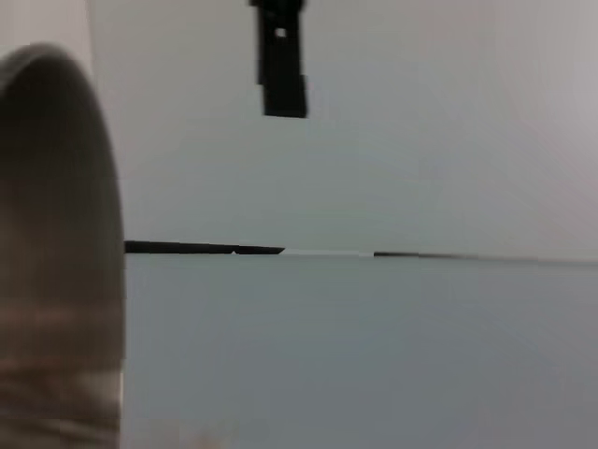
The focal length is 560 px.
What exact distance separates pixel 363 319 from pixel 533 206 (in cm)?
30.8

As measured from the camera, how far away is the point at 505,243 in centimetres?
85.0

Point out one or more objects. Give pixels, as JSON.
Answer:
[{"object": "bowl", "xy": [57, 262]}]

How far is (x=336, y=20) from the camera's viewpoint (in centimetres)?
65.3

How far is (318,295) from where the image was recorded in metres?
0.76

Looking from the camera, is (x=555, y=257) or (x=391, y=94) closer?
(x=391, y=94)

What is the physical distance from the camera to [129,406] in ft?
1.92

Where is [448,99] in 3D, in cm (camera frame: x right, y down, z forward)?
(18.1, -15.9, 71.8)

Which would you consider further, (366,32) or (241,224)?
(241,224)

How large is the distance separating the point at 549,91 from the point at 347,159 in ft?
0.89

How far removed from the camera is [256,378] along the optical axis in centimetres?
63.1

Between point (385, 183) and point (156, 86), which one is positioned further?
point (385, 183)

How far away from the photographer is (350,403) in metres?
0.62

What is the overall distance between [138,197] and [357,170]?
29.4 centimetres

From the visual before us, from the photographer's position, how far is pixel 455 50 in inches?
26.94

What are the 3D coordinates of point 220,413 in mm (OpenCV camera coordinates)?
(-87, 194, 589)

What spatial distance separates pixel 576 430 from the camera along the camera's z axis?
0.62 metres

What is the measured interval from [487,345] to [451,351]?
5.0cm
